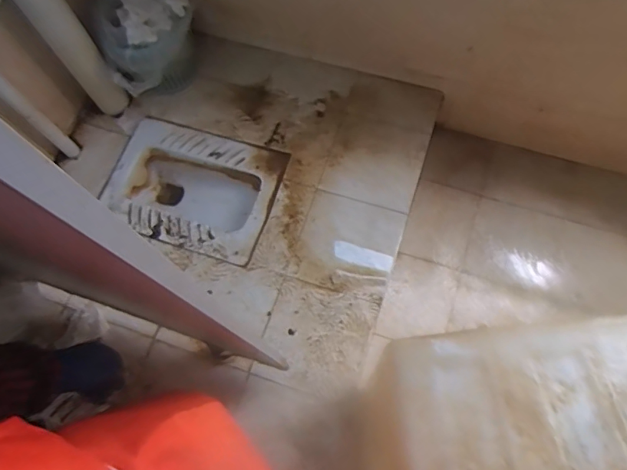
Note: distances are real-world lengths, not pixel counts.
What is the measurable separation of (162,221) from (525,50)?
1252 millimetres

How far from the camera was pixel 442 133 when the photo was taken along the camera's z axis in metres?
1.797

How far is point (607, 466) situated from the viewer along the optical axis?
2.274 ft

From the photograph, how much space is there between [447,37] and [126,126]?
3.658 feet

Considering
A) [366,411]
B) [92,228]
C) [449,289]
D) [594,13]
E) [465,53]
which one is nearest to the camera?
[92,228]

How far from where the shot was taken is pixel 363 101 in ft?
5.369

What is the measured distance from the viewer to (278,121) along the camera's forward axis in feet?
5.282

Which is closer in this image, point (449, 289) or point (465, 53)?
point (465, 53)

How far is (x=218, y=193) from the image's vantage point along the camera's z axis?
163.4 centimetres

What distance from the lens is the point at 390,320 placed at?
1667 mm

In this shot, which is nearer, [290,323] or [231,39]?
[290,323]

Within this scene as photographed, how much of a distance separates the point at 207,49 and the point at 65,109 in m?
0.519

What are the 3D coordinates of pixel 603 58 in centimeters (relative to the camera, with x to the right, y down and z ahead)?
(85.5, -52.0, 137.8)

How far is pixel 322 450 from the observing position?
1234 mm

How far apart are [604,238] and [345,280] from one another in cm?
96.9

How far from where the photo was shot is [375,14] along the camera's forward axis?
4.840ft

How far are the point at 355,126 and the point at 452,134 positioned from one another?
1.443ft

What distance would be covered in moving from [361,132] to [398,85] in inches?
9.12

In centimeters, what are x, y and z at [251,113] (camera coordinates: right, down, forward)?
(-21.4, -42.2, 162.2)

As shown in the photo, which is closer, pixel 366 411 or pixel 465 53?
pixel 366 411

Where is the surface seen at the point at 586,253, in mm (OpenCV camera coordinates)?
(945, 64, 1622)

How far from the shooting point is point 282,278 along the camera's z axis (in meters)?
1.422

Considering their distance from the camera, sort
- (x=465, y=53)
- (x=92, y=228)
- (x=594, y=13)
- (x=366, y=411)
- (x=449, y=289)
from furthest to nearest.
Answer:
(x=449, y=289), (x=465, y=53), (x=594, y=13), (x=366, y=411), (x=92, y=228)
